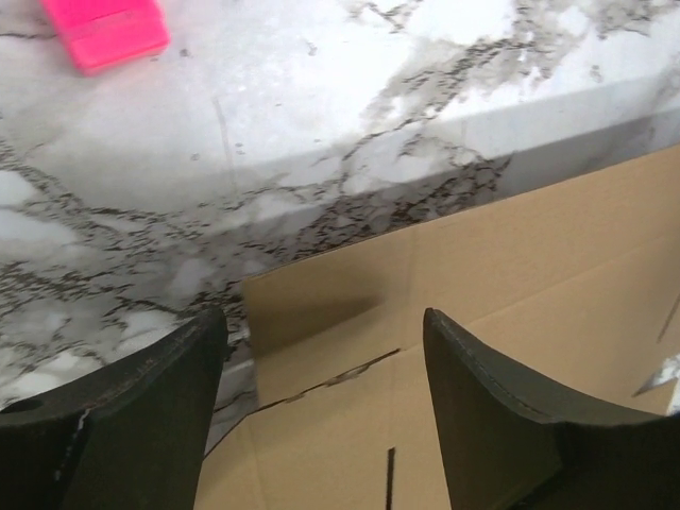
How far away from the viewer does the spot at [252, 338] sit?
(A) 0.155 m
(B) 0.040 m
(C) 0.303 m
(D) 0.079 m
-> A
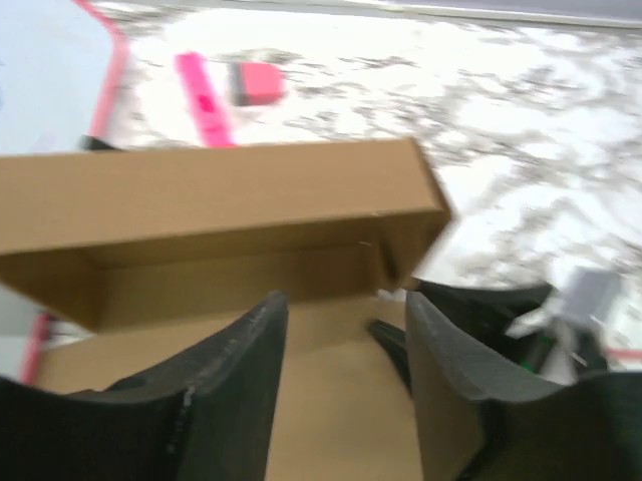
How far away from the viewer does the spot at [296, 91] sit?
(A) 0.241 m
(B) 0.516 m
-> B
